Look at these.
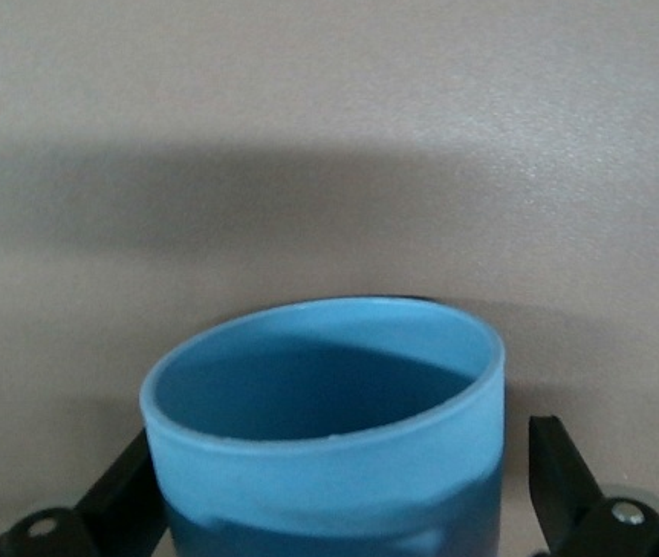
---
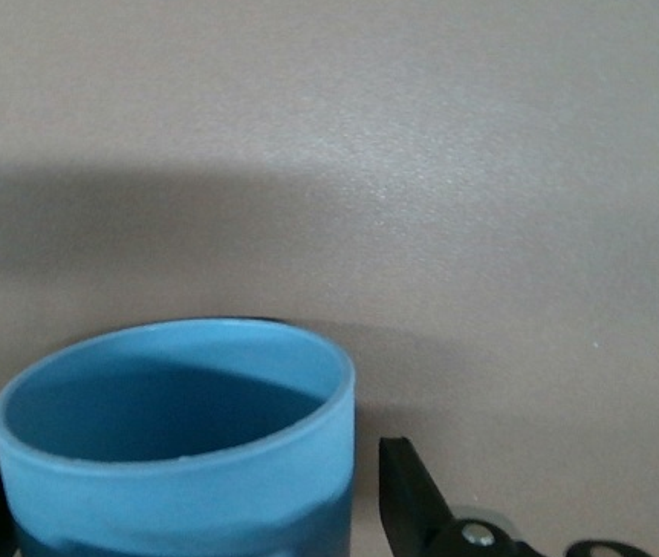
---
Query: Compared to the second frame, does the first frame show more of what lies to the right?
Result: No
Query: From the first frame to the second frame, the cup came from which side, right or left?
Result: Right
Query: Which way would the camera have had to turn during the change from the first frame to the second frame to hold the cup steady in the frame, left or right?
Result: Left
